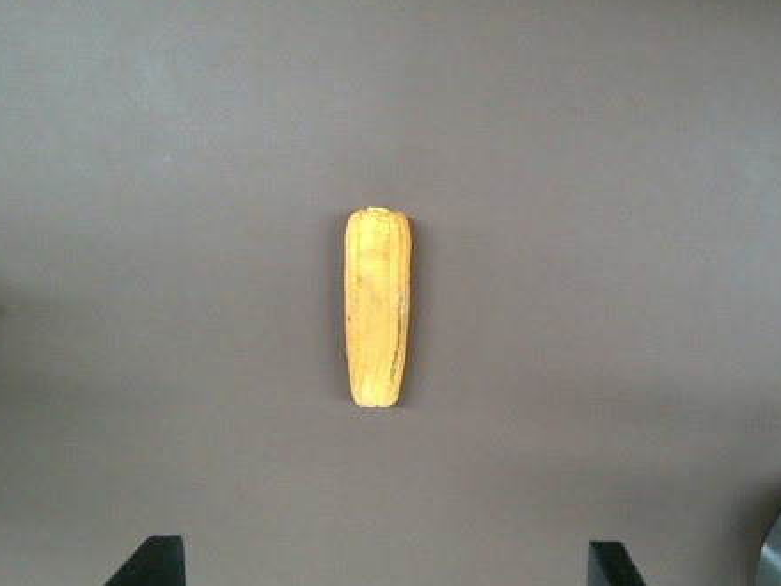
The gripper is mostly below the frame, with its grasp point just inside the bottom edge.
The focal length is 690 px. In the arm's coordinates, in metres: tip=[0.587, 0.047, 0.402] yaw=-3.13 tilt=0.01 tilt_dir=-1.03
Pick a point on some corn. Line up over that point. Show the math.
Corn: pixel (375, 233)
Spot straight below the gripper: (422, 329)
Offset right in the picture ≈ -0.033 m
Offset up in the picture ≈ 0.078 m
Picture right, in the arm's axes = (cos(yaw), sin(yaw)) = (cos(-3.13), sin(-3.13)) = (-1.000, -0.012)
Picture up, in the arm's axes = (-sin(yaw), cos(yaw)) = (0.012, -1.000)
Move = offset right × picture right + offset up × picture up = -0.033 × (-1.000, -0.012) + 0.078 × (0.012, -1.000) = (0.034, -0.078) m
Target = tip + move = (0.587, 0.047) + (0.034, -0.078) = (0.621, -0.031) m
Length of the move = √(0.034² + (-0.078)²) = 0.085 m
Lined up before moving (within 0.02 m)? 0.085 ≥ 0.02, so no
